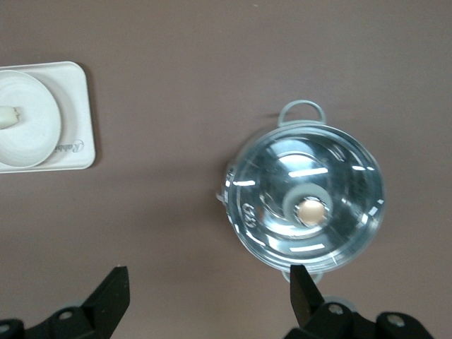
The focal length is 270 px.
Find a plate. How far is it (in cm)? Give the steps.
Position in the image: (31, 131)
Edges: (30, 75), (30, 167)
Size in the image = 167 - 75 = 92 px
Physical size ≈ 19.3 cm
Distance from the camera = focal length · physical size / size in the image = 270 · 19.3 / 92 = 56.6 cm
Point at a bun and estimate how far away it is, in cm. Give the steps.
Position in the image: (7, 117)
Edges: (9, 106), (9, 126)
Size in the image = 126 - 106 = 20 px
Physical size ≈ 4.2 cm
Distance from the camera = focal length · physical size / size in the image = 270 · 4.2 / 20 = 56.7 cm
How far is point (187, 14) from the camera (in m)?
0.526
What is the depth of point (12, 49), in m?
0.565
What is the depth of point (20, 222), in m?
0.622
